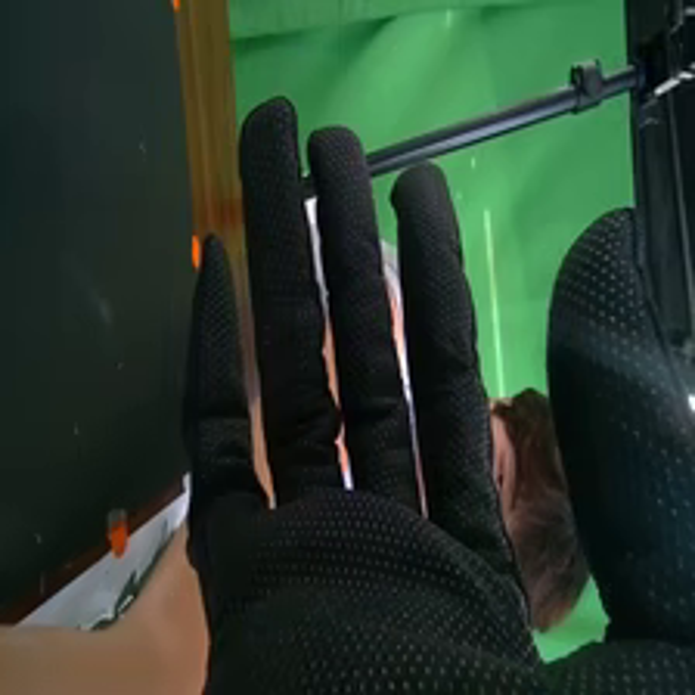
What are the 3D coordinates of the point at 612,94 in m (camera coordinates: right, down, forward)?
(0.303, -0.163, 0.402)

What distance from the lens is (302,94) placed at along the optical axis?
51.72 inches

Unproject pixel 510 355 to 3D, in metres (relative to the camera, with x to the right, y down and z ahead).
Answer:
(0.574, 0.021, 1.259)

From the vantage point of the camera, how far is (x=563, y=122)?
1257 millimetres

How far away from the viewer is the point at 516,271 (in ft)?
4.15

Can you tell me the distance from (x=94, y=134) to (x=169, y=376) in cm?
11.2

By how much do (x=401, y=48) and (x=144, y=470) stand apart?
4.172 ft

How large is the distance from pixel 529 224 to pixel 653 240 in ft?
4.87

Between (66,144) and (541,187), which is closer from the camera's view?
(66,144)

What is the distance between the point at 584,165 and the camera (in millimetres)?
1242

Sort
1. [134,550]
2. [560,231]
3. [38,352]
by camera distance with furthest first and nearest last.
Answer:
[560,231]
[134,550]
[38,352]

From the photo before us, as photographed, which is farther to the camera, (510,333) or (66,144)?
(510,333)

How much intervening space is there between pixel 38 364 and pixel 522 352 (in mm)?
1325

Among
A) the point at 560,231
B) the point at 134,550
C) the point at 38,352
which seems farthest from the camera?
the point at 560,231

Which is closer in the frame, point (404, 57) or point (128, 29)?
point (128, 29)

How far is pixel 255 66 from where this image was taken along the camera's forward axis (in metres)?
1.32

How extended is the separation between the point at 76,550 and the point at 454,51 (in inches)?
54.36

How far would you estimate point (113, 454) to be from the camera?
0.757 feet

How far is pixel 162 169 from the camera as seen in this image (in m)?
0.30

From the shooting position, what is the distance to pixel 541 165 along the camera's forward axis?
4.140 feet

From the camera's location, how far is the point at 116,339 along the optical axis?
0.24 meters

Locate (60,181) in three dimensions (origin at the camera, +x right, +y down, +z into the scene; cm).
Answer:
(-17.4, -5.5, 20.8)

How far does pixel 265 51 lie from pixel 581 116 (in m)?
1.16
